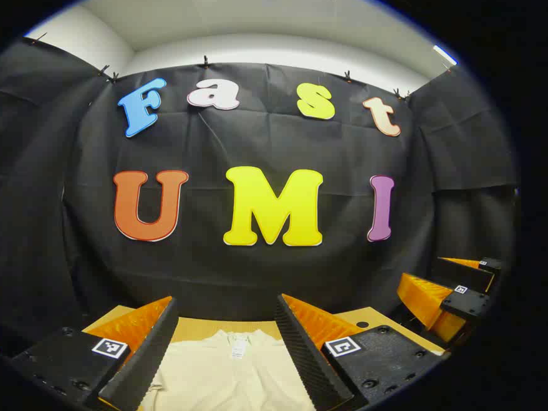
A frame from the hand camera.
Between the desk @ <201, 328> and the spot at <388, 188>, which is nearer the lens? The desk @ <201, 328>.
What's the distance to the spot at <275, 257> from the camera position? ~654 millimetres.
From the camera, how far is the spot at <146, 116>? ~618 millimetres.
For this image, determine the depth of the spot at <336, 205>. ~717 millimetres.
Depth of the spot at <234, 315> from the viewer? ~602 millimetres.
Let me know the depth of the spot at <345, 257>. ~704 millimetres.
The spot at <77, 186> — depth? ~488 millimetres.
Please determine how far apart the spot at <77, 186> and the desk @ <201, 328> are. ~767 millimetres.
